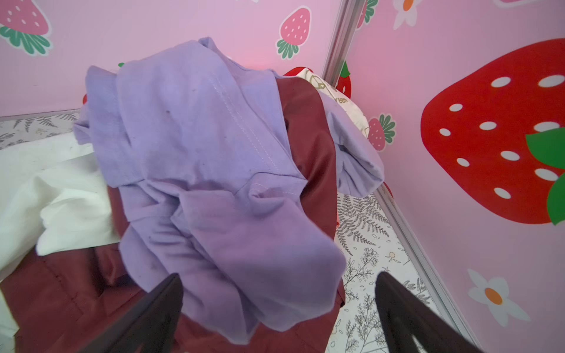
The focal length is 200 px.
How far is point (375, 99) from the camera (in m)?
0.402
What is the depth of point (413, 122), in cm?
32.8
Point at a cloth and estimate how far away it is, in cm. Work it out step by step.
Pixel: (185, 129)
Opposite edges: (129, 221), (291, 159)
Size in the image = sqrt((291 - 129)^2 + (221 - 159)^2) = 173 px
Real size ≈ 14.0 cm
Distance = focal length * real size / size in the image = 200 * 14.0 / 173 = 16.2 cm
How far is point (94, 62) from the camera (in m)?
0.368
